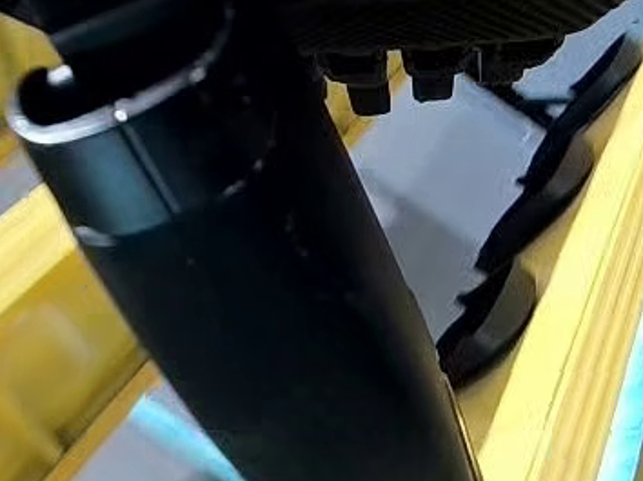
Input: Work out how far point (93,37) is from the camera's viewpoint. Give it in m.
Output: The camera is 0.060 metres from point (93,37).
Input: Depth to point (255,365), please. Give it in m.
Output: About 0.066 metres from the camera.
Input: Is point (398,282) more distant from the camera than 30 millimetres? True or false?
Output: true
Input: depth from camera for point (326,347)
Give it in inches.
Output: Depth: 2.6 inches.
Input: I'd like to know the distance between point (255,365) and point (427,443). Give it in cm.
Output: approx 3.2 centimetres
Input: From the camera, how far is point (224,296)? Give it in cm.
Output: Around 6.2 centimetres.
